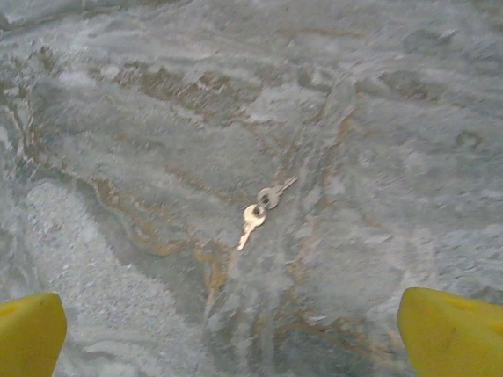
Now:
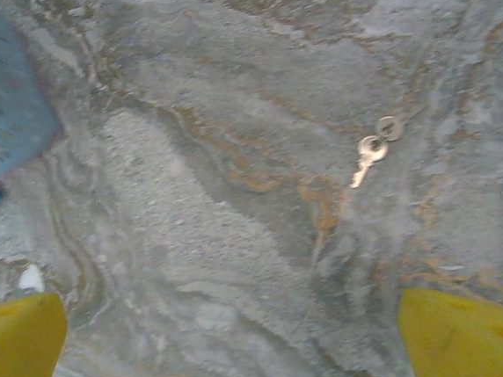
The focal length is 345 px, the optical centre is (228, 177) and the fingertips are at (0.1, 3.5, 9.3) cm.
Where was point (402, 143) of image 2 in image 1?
[278, 211]
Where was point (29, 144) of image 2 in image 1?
out of view
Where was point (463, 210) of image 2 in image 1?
[325, 267]
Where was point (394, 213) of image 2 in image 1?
[272, 271]
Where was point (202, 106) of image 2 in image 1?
[116, 178]
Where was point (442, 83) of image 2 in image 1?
[309, 160]
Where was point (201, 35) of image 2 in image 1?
[119, 116]
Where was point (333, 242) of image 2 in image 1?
[222, 298]
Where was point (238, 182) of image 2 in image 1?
[144, 246]
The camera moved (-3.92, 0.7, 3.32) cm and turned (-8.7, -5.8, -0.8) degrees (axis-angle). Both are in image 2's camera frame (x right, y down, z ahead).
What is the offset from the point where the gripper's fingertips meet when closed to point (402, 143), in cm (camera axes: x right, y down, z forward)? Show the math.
Match in image 1: (278, 211)
Lens distortion: small
With the camera's turn undone = (278, 211) rotated by (8.7, 5.8, 0.8) degrees = (314, 160)
Parallax in x = 314 - 402 = -88 px
Pixels from centre = 314 - 228 = 86 px
Depth = (focal length * move right - pixels from centre * move ahead) / parallax = (345 * (-3.92) - 86 * 3.32) / (-88) = (-1352.4 - 285.52) / (-88) = -1637.92 / (-88) = 18.6 cm
Right of the camera = (x - centre x) * depth / focal length = (402 - 228) * 18.6 / 345 = 9.4 cm
Down from the camera = (y - centre y) * depth / focal length = (143 - 177) * 18.6 / 345 = -1.8 cm
Offset = (right, down, depth) - fingertips = (9.4, -1.8, 18.6) - (0.1, 3.5, 9.3) = (9.3, -5.3, 9.3) cm
Between the fingers? no
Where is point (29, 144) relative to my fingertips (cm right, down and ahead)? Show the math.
Match in image 1: out of view, so can't triangulate
Depth by eye ~ 23.6 cm
Right of the camera = (x - centre x) * depth / focal length = (29 - 228) * 23.6 / 345 = -13.6 cm
Down from the camera = (y - centre y) * depth / focal length = (144 - 177) * 23.6 / 345 = -2.3 cm
Offset = (right, down, depth) - fingertips = (-13.6, -2.3, 23.6) - (0.1, 3.5, 9.3) = (-13.7, -5.8, 14.3) cm
Between the fingers? no
